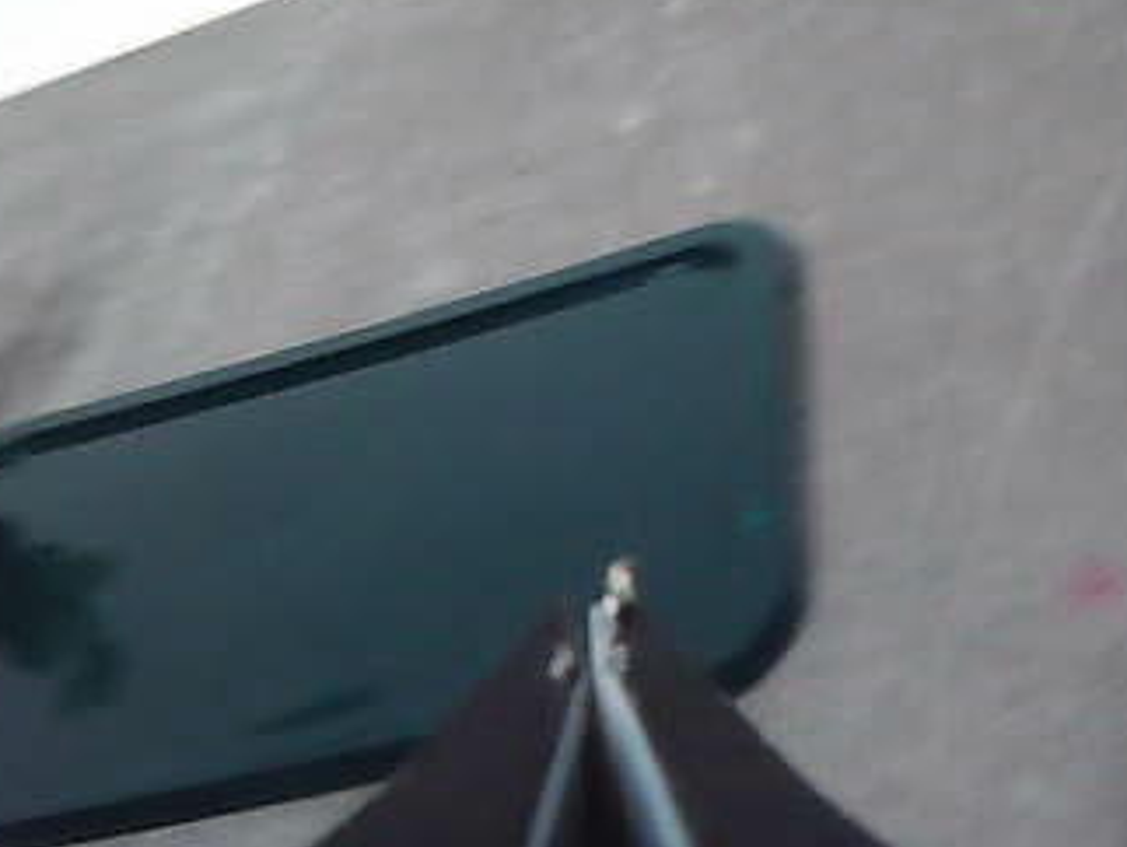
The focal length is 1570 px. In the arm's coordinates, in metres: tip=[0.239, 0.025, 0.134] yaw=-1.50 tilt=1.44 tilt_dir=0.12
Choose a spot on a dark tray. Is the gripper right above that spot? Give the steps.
Dark tray: pixel (323, 533)
Going straight down, the gripper lands: below the image
Gap right in the image ≈ -0.111 m
Gap up in the image ≈ 0.216 m
Image right, in the arm's axes = (cos(yaw), sin(yaw)) = (cos(-1.50), sin(-1.50)) = (0.071, -0.997)
Image up, in the arm's axes = (-sin(yaw), cos(yaw)) = (0.997, 0.071)
Move = gap right · image right + gap up · image up = -0.111 · (0.071, -0.997) + 0.216 · (0.997, 0.071) = (0.207, 0.126) m
Target = tip + move = (0.239, 0.025) + (0.207, 0.126) = (0.446, 0.151) m
Length of the move = √(0.207² + 0.126²) = 0.242 m
Lined up (within 0.02 m)? 0.242 ≥ 0.02, so no
